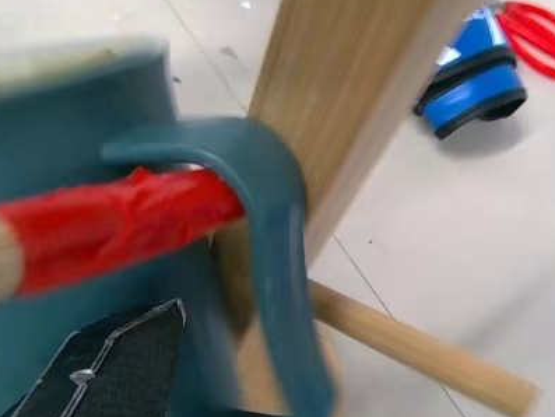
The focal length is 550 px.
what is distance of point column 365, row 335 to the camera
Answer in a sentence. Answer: The distance from the camera to point column 365, row 335 is 5.3 inches.
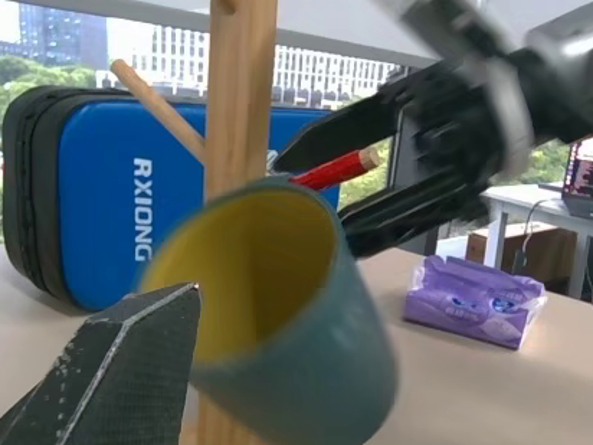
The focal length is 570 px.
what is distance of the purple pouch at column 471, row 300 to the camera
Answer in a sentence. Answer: The distance from the camera to the purple pouch at column 471, row 300 is 21.0 inches.
